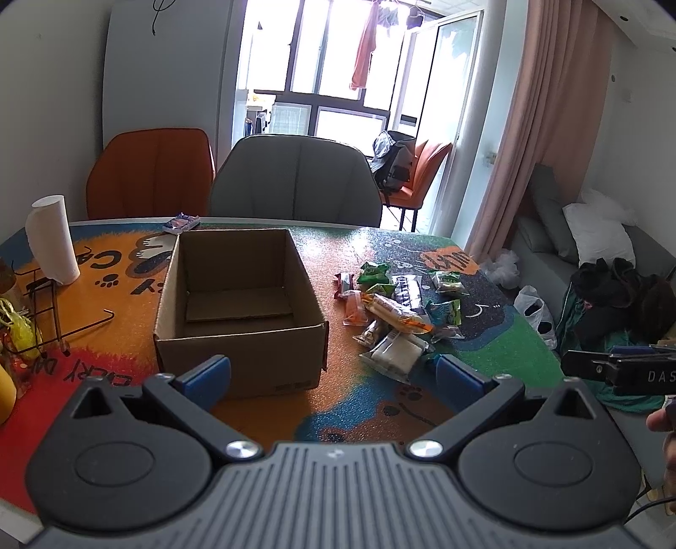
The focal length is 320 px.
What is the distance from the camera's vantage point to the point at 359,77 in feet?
7.544

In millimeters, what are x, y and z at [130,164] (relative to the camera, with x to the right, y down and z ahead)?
(-672, -388, 821)

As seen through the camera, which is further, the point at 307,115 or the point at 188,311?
the point at 307,115

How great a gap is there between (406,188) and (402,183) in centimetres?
10.5

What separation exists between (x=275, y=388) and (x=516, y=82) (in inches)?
84.15

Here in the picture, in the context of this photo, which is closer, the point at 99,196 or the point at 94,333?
the point at 94,333

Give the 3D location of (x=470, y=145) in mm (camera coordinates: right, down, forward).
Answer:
(876, -903, 1791)

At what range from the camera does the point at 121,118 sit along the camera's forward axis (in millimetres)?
825

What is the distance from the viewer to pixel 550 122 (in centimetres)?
156.4

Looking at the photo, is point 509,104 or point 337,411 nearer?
point 337,411

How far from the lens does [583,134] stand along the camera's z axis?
1648 millimetres

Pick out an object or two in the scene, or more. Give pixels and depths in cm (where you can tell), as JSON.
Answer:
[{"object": "open brown cardboard box", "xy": [237, 296], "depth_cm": 44.0}, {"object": "grey chair", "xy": [296, 182], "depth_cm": 86.7}, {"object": "wire rack", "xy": [47, 313]}, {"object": "small packet", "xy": [182, 223], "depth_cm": 59.1}, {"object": "orange chair", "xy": [152, 173], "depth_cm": 86.1}, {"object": "paper towel roll", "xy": [53, 239]}]

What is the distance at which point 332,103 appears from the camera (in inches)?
115.47

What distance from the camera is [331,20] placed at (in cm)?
238.0

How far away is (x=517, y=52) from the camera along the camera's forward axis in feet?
4.403

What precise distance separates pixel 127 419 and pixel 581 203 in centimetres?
252.3

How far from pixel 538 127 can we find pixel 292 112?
7.785ft

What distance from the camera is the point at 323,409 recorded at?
321mm
